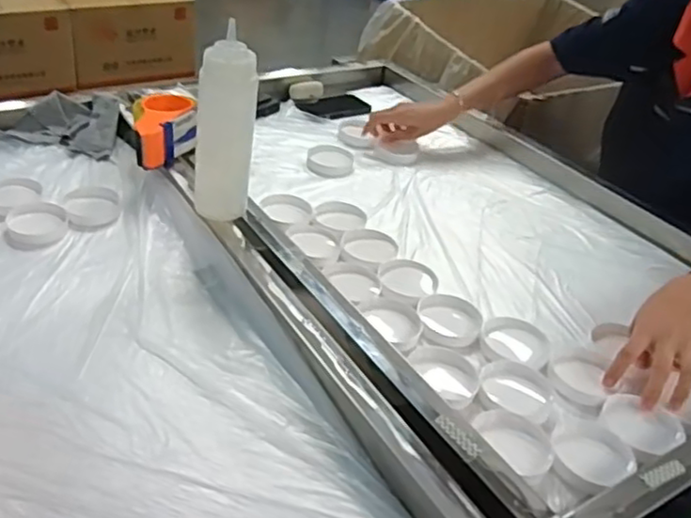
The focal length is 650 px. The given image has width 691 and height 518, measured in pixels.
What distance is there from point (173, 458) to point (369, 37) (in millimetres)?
1237

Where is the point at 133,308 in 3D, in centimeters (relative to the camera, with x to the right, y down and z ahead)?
(-24.8, 5.9, 74.2)

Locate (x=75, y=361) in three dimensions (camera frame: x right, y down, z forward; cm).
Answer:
(-28.5, 10.8, 66.0)

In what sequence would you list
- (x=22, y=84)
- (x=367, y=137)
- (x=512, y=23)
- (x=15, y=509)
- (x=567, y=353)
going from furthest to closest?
1. (x=22, y=84)
2. (x=512, y=23)
3. (x=367, y=137)
4. (x=567, y=353)
5. (x=15, y=509)

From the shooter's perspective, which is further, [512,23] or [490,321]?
[512,23]

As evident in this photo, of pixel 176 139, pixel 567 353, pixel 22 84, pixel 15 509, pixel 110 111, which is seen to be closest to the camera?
pixel 15 509

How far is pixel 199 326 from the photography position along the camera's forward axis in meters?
0.74

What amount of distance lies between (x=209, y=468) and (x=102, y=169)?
0.58 metres

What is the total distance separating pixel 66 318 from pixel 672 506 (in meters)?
0.63

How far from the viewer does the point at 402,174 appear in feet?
3.66

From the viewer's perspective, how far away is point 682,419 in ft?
2.33

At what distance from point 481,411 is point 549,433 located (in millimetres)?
67

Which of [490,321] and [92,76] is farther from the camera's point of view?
[92,76]

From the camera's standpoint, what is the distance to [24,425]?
1.936 feet

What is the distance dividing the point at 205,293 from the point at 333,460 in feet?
0.90

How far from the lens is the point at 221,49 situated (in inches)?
29.48

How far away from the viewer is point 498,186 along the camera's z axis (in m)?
1.13

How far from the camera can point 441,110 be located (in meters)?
1.18

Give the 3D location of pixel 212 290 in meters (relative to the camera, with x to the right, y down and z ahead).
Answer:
(-0.163, 0.039, 0.786)

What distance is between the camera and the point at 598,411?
726 mm

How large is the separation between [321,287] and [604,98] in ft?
2.92

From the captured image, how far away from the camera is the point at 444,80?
55.31 inches
